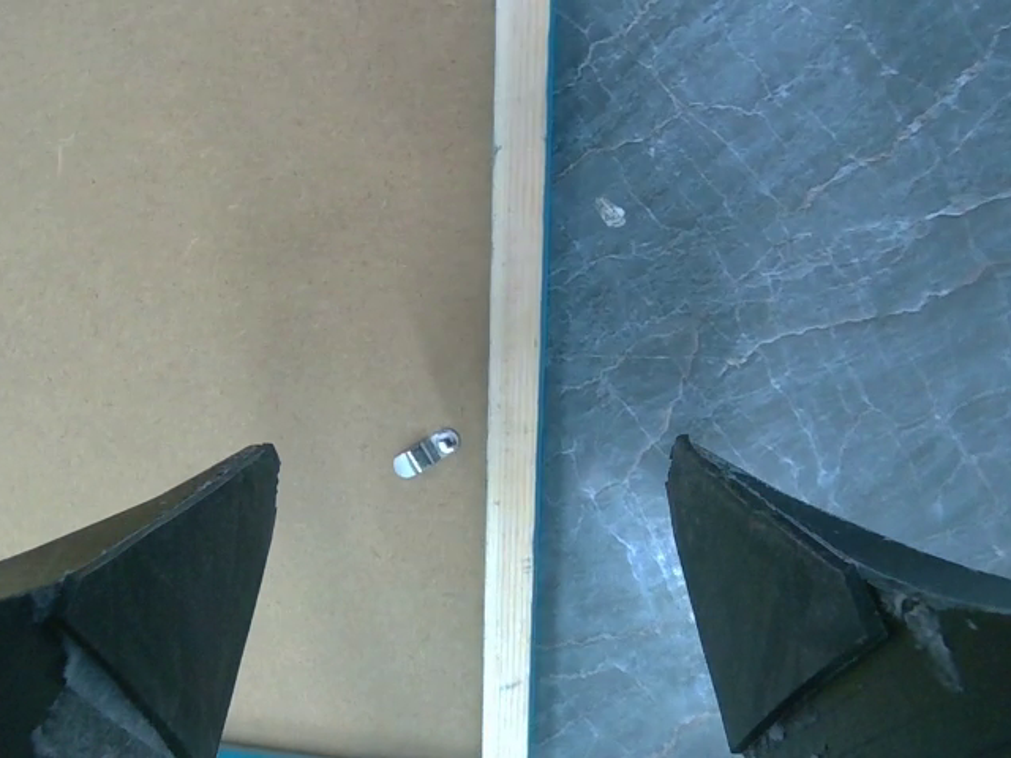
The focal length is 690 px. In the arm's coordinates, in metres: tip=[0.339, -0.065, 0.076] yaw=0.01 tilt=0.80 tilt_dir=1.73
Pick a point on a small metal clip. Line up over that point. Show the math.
Small metal clip: at (438, 446)
Spot straight below the gripper: (504, 417)
Offset right in the picture: about -0.022 m
Offset up in the picture: about -0.011 m
Picture right, in the arm's axes = (cos(yaw), sin(yaw)) = (cos(0.01), sin(0.01)) = (1.000, 0.010)
Picture up, in the arm's axes = (-sin(yaw), cos(yaw)) = (-0.010, 1.000)
Move = offset right * picture right + offset up * picture up = -0.022 * (1.000, 0.010) + (-0.011) * (-0.010, 1.000) = (-0.022, -0.011) m
Goal = tip + move = (0.339, -0.065) + (-0.022, -0.011) = (0.317, -0.076) m
Distance to move = sqrt((-0.022)^2 + (-0.011)^2) = 0.025 m
Lined up already (within 0.02 m)? 0.025 >= 0.02, so no
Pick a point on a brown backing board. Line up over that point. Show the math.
Brown backing board: at (149, 193)
Spot straight below the gripper: (504, 417)
Offset right in the picture: about -0.119 m
Offset up in the picture: about 0.071 m
Picture right, in the arm's axes = (cos(yaw), sin(yaw)) = (cos(0.01), sin(0.01)) = (1.000, 0.010)
Picture up, in the arm's axes = (-sin(yaw), cos(yaw)) = (-0.010, 1.000)
Move = offset right * picture right + offset up * picture up = -0.119 * (1.000, 0.010) + 0.071 * (-0.010, 1.000) = (-0.120, 0.070) m
Goal = tip + move = (0.339, -0.065) + (-0.120, 0.070) = (0.219, 0.005) m
Distance to move = sqrt((-0.120)^2 + 0.070^2) = 0.139 m
Lined up already (within 0.02 m)? 0.139 >= 0.02, so no
